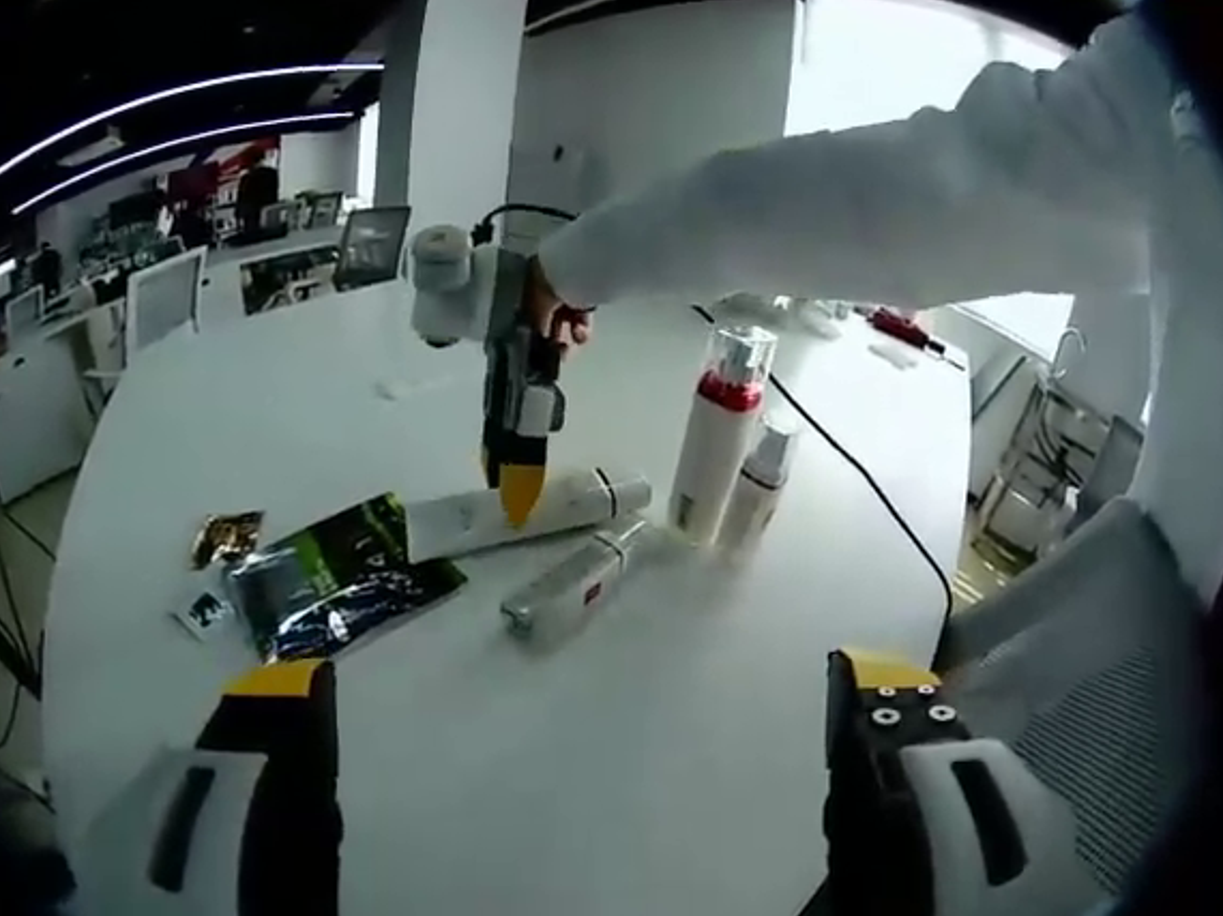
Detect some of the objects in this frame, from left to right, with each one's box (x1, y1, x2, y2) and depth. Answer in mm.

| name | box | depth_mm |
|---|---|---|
| small brown packet | [191, 511, 264, 571] | 277 |
| green black snack bag | [227, 493, 466, 663] | 261 |
| gray office chair | [260, 200, 298, 232] | 2668 |
| gray office chair | [307, 191, 343, 230] | 2850 |
| gray office chair | [333, 206, 412, 292] | 1881 |
| white bottle | [403, 468, 652, 564] | 317 |
| white bottle | [500, 517, 654, 646] | 261 |
| white bottle | [667, 326, 777, 545] | 274 |
| white bottle | [717, 418, 798, 558] | 284 |

